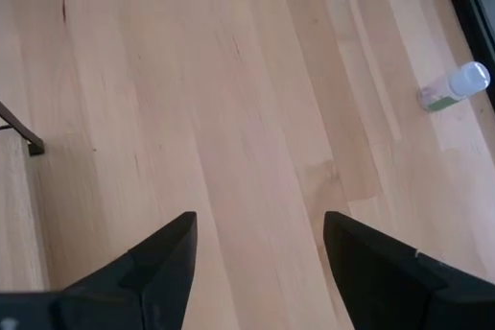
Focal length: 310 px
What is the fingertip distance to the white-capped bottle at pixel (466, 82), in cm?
It's 33.6 centimetres.

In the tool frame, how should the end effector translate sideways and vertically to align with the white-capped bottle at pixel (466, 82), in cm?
The in-plane displacement from the gripper axis to the white-capped bottle at pixel (466, 82) amounts to 23.4 centimetres to the right and 3.2 centimetres up.

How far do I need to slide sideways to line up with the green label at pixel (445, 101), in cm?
Looks like 23.0 centimetres to the right.

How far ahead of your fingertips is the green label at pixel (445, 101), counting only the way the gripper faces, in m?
The green label at pixel (445, 101) is 0.258 metres ahead.

